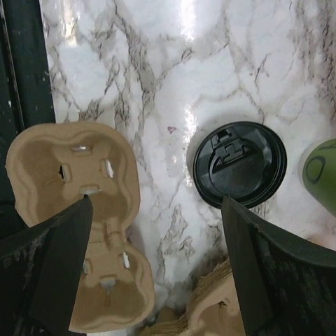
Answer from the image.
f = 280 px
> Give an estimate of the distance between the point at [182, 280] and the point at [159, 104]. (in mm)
Straight line: 204 millimeters.
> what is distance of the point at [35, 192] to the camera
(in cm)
Somewhere near 23.3 centimeters.
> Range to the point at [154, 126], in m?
Around 0.264 meters.
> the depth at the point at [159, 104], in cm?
Its depth is about 25.8 centimeters.
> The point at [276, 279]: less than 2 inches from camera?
no
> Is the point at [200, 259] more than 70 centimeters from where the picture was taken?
no
